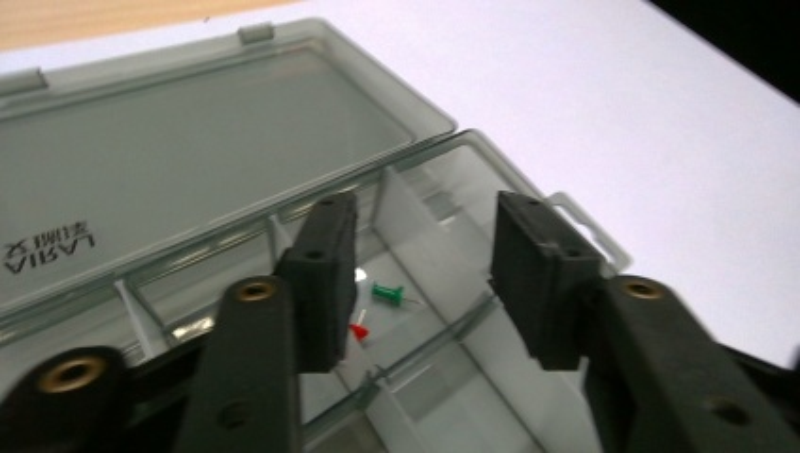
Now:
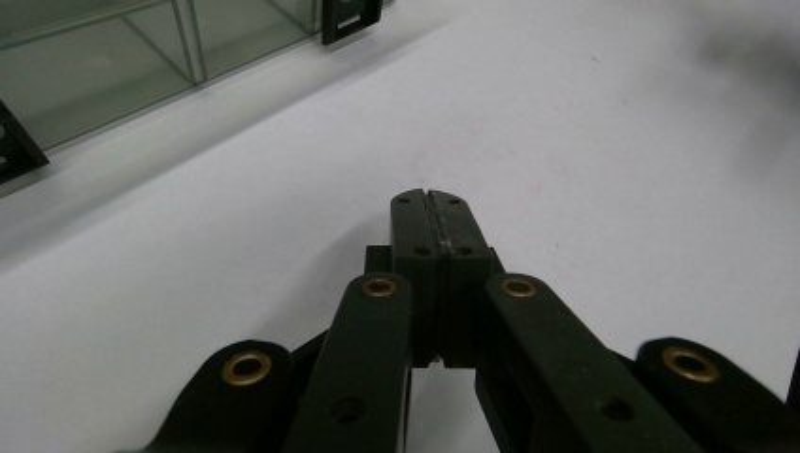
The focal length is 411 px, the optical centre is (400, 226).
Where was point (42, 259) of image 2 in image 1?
out of view
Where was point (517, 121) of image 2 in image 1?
out of view
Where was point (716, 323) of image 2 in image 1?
out of view
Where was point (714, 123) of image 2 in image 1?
out of view
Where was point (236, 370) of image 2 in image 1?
on the gripper
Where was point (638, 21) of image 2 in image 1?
out of view
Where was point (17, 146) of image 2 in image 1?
out of view
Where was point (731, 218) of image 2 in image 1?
out of view
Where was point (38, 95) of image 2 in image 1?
out of view
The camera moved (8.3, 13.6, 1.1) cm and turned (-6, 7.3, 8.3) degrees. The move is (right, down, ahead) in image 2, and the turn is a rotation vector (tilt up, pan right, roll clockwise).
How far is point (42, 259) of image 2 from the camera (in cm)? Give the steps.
Same point in image 1: out of view, so can't triangulate
Estimated depth ≈ 9.5 cm
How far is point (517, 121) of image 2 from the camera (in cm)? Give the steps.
Same point in image 1: out of view, so can't triangulate
Estimated depth ≈ 16.0 cm
